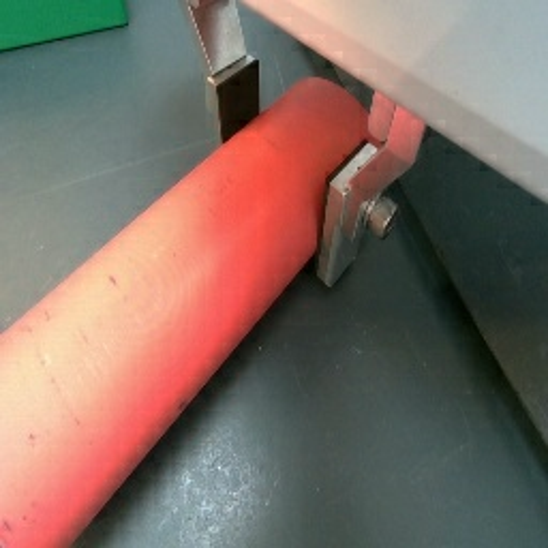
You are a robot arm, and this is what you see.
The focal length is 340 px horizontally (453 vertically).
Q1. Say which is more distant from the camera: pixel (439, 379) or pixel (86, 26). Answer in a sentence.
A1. The farther one is pixel (86, 26).

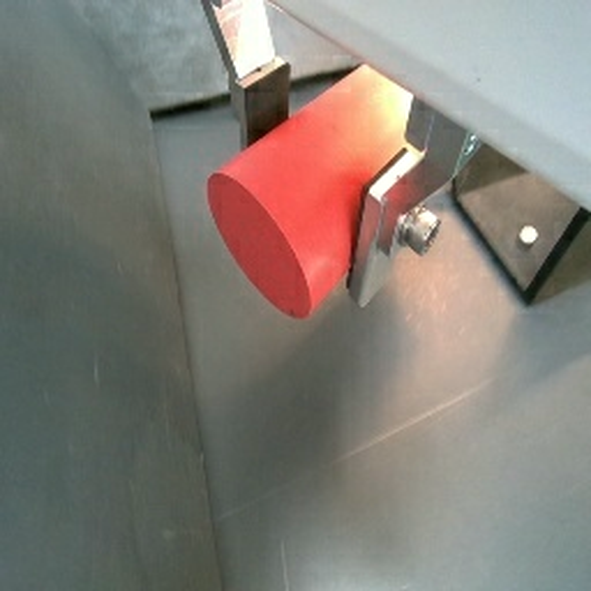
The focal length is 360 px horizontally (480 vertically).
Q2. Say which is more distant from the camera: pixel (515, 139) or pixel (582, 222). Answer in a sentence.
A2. The farther one is pixel (582, 222).

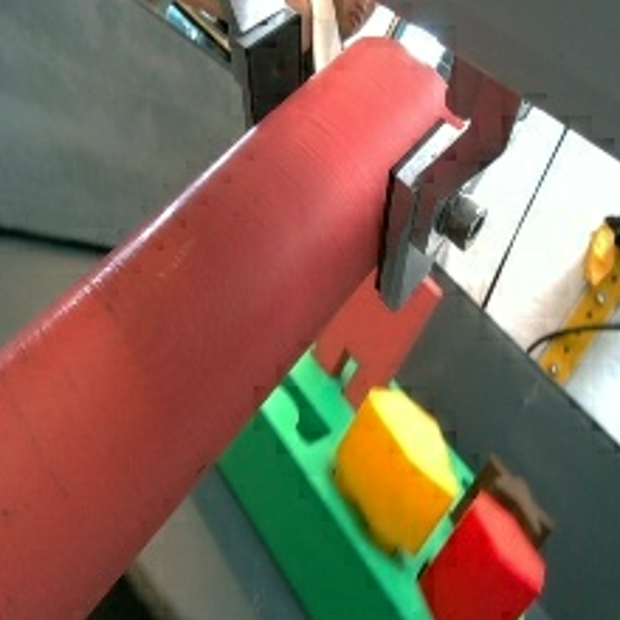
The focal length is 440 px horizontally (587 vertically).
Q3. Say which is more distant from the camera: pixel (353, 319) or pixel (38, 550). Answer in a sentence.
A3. The farther one is pixel (353, 319).

